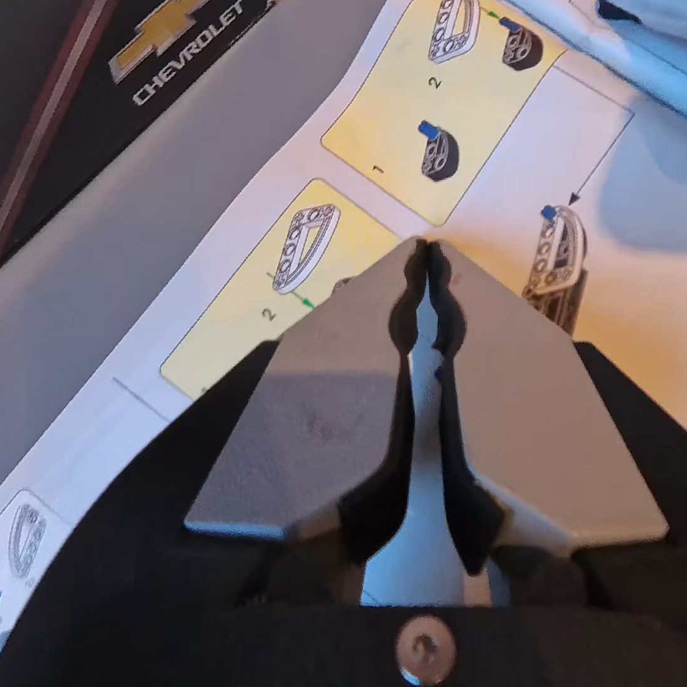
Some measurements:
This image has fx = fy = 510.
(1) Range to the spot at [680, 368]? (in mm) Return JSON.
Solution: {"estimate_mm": 127}
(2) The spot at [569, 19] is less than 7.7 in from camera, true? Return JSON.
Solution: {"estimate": true}
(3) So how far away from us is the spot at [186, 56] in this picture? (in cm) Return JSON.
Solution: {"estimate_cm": 16}
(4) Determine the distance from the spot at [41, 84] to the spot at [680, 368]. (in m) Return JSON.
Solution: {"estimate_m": 0.19}
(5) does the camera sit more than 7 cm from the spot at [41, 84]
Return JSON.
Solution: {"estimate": true}
